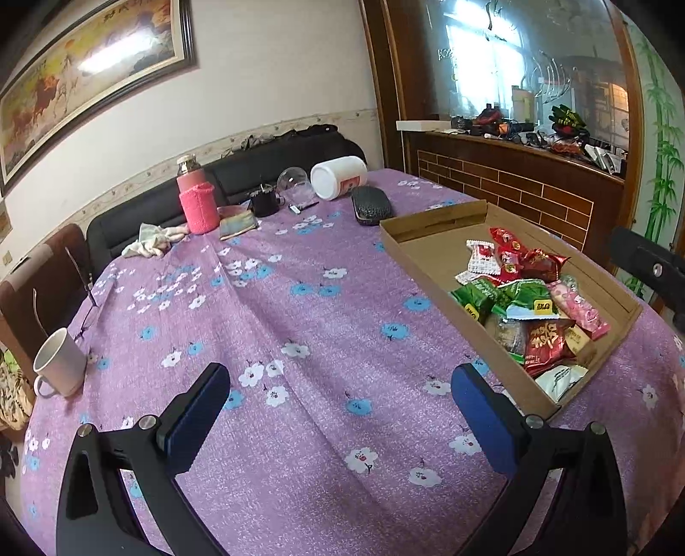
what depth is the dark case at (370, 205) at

41.4 cm or so.

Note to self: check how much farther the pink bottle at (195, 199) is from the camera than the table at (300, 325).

Close to 23.7 cm.

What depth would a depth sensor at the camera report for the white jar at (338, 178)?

It's 51.6 cm away.

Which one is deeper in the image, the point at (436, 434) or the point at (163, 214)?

the point at (163, 214)

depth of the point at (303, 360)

Maybe 22.5 cm.

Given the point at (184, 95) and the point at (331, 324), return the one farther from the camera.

Farther: the point at (184, 95)

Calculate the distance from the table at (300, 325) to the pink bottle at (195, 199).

~43.5 cm

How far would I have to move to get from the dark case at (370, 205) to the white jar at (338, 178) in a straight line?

I'd say 14.9 cm.

